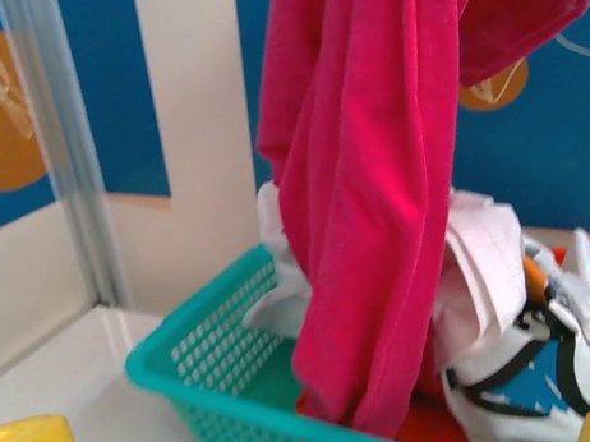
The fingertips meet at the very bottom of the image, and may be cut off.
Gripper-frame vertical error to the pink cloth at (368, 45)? up by 2.4 inches
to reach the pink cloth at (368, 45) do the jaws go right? yes
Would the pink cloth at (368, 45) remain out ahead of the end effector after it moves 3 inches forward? yes
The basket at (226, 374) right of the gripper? no
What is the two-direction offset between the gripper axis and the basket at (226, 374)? left by 3.2 inches; down by 8.3 inches
